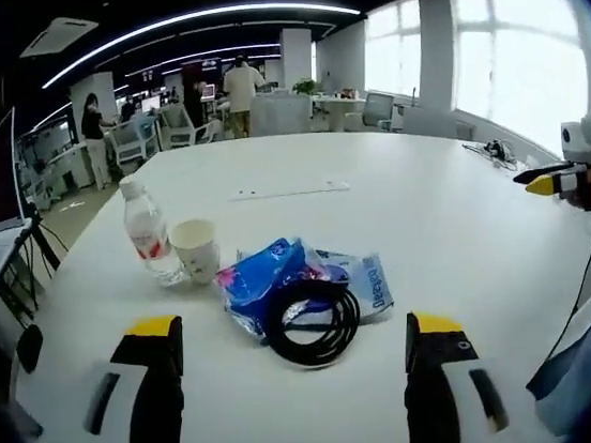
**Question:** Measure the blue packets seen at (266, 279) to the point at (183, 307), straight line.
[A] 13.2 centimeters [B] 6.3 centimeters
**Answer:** [A] 13.2 centimeters

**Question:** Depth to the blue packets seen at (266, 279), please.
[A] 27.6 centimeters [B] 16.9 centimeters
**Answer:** [A] 27.6 centimeters

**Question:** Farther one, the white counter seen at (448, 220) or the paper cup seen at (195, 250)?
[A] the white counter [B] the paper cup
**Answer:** [A] the white counter

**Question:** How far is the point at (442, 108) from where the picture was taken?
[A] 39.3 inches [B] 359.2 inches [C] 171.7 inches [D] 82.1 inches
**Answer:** [D] 82.1 inches

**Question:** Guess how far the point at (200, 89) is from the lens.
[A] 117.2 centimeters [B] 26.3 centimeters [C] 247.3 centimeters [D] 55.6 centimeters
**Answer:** [C] 247.3 centimeters

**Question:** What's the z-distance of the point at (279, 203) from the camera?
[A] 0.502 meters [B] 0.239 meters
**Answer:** [A] 0.502 meters

